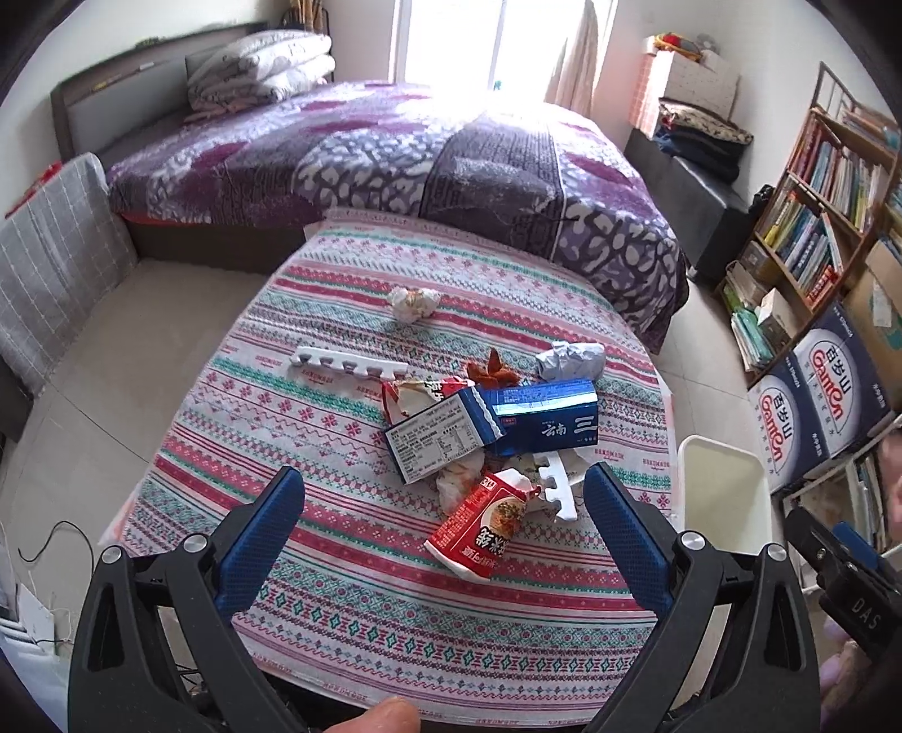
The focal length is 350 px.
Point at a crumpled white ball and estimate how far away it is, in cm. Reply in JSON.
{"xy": [415, 304], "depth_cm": 42.6}
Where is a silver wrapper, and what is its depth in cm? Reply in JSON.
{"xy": [570, 361], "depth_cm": 38.7}
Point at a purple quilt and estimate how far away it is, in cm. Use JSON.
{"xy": [395, 153], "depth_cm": 60.6}
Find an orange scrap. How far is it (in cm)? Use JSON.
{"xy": [494, 370], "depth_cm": 40.3}
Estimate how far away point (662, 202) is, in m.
1.36
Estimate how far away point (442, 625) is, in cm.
25.0
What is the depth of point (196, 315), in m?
0.76
